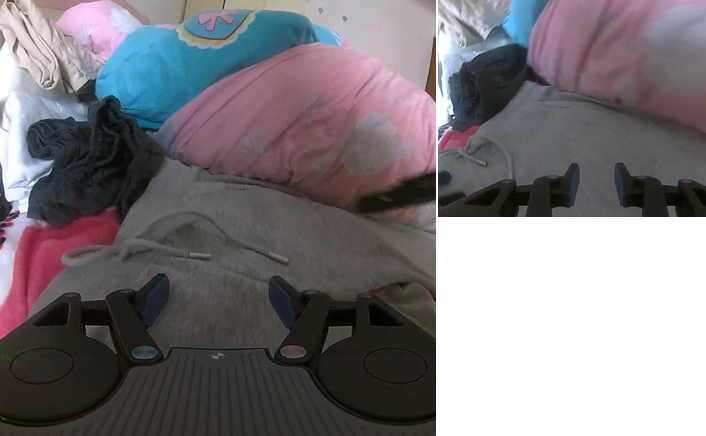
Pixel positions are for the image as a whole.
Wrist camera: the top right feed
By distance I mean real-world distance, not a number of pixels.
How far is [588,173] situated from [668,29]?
0.596 ft

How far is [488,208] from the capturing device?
64mm

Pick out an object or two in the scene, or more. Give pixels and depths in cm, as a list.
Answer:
- crumpled dark navy garment (489, 84): 34.3 cm
- grey fleece garment (599, 128): 27.1 cm
- bulky pink duvet (682, 40): 18.7 cm

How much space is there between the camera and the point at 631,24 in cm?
22.0

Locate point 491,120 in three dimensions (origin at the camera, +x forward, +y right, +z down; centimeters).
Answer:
(34.1, -14.1, 1.9)

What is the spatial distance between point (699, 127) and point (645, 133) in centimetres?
7.2

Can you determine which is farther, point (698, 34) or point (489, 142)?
point (489, 142)

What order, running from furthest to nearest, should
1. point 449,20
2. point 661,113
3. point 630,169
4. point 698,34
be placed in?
point 449,20
point 661,113
point 630,169
point 698,34

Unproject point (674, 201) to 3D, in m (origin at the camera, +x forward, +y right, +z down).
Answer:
(0.076, 0.045, 0.042)

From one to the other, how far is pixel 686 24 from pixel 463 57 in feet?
1.48

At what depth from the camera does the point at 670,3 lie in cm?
17.9

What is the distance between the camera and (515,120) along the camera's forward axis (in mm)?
321

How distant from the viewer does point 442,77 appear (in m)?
0.42

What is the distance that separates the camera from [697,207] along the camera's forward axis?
0.06m

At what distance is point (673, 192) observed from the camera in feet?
0.25

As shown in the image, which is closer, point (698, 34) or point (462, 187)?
point (698, 34)

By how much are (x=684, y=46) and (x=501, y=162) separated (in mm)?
267

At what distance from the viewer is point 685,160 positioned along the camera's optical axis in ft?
0.63
